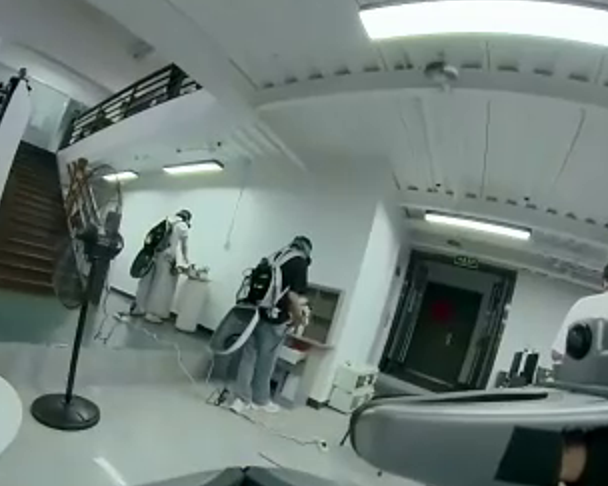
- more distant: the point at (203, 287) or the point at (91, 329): the point at (203, 287)
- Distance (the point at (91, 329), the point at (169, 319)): 5.4 feet
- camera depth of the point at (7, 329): 4.6 feet
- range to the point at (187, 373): 8.2 feet
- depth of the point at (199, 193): 15.2 feet
